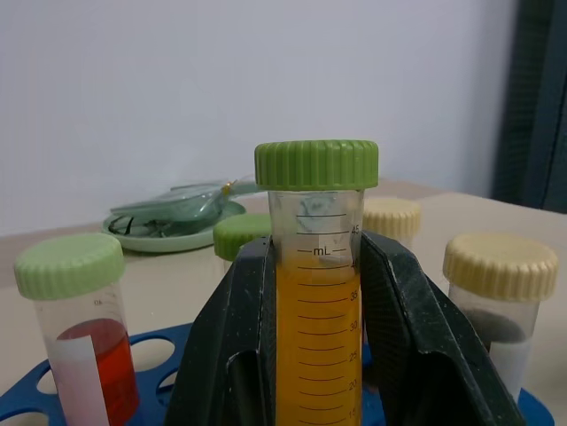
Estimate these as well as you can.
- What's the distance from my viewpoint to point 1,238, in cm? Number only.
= 47.5
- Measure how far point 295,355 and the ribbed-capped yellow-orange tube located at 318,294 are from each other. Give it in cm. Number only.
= 2.0
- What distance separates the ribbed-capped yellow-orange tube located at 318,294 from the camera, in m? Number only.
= 0.092
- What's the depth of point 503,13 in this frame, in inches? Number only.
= 35.4
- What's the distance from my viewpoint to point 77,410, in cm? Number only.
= 13.2
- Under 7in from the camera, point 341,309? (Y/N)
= Y
